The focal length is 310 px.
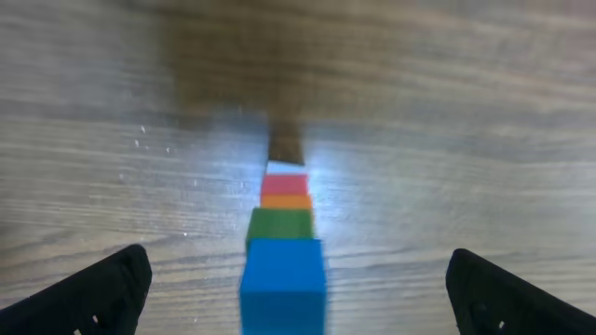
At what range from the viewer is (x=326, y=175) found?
0.690ft

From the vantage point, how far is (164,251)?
0.747ft

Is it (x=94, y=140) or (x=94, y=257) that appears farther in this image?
(x=94, y=257)

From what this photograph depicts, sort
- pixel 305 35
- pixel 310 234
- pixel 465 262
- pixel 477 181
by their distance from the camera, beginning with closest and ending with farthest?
pixel 465 262 < pixel 310 234 < pixel 305 35 < pixel 477 181

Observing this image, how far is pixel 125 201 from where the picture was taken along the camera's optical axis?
0.699 ft

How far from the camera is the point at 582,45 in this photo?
187mm

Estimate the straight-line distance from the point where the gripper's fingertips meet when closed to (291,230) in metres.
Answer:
0.024

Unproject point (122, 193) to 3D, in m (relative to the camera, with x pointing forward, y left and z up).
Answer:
(0.211, 0.123, -0.015)

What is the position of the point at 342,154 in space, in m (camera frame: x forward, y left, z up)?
(0.206, -0.030, 0.011)

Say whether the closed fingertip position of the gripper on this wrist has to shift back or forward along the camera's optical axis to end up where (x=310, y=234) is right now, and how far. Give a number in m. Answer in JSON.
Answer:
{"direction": "forward", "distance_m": 0.021}

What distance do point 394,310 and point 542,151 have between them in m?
0.164

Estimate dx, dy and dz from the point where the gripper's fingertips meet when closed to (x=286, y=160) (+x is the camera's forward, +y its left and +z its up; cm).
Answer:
(10.8, 0.8, 3.6)

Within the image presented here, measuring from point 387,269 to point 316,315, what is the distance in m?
0.162

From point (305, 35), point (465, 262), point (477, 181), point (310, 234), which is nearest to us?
point (465, 262)

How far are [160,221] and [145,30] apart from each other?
12.7 centimetres

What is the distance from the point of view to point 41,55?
18.1cm

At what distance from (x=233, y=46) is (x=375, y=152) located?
0.371 feet

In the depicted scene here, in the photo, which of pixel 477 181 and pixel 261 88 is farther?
pixel 477 181

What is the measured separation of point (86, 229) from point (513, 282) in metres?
0.255

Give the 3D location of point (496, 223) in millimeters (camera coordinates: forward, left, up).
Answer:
(226, -149, -40)

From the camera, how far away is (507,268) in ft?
0.790

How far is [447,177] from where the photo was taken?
0.698 feet

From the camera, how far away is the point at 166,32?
17.9 cm

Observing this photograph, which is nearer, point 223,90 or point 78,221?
point 223,90

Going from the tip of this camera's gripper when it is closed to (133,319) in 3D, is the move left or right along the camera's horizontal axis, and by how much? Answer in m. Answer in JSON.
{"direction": "left", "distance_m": 0.049}

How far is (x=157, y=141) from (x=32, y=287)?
16.4 centimetres

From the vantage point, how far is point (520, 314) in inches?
2.63
